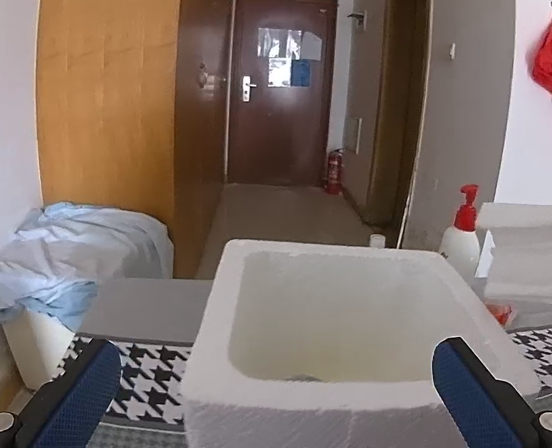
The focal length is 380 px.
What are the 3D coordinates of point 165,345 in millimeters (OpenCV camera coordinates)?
(-129, 141, 413)

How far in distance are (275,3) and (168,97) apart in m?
2.755

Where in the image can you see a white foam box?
[353,381]

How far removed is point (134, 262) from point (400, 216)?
6.189 feet

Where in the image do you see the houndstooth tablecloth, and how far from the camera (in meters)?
[150,381], 0.355 meters

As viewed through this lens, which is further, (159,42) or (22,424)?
(159,42)

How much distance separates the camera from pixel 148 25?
1174 millimetres

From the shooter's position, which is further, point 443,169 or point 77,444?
point 443,169

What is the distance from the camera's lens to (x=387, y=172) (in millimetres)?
2854

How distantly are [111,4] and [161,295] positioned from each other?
1187 mm

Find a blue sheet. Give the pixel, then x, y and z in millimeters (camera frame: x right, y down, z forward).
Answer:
[70, 270], at (-613, 138, 1007)

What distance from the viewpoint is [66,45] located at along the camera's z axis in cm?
116.4

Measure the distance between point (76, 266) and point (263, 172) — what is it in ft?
9.958

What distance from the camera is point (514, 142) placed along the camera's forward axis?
50.34 inches

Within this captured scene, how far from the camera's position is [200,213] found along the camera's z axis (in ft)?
6.959

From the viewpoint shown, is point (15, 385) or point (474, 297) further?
point (15, 385)

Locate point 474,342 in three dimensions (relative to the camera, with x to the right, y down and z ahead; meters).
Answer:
(0.119, 0.070, 0.196)

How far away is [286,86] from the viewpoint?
366.6 cm

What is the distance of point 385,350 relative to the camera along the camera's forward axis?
312 millimetres

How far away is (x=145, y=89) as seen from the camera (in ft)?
4.131
